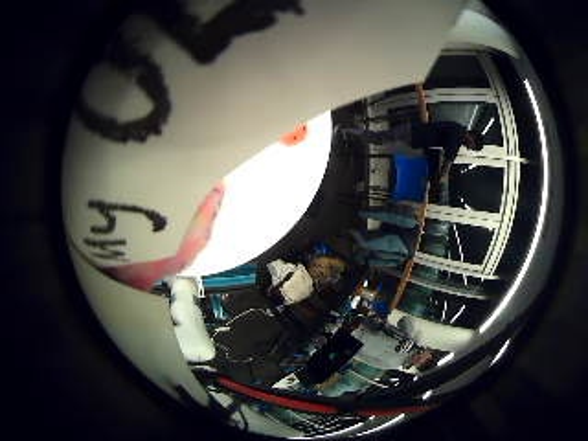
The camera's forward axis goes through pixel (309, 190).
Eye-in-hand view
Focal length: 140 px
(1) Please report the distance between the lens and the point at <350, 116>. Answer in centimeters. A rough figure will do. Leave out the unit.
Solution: 197
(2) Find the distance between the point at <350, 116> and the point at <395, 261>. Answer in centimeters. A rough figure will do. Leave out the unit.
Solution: 206
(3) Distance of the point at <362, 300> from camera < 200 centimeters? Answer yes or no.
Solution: Yes
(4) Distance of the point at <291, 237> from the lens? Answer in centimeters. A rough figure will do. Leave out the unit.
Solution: 142
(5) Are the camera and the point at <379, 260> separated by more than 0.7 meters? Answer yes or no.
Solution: Yes
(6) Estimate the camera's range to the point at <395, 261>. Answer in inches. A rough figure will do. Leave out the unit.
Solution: 46
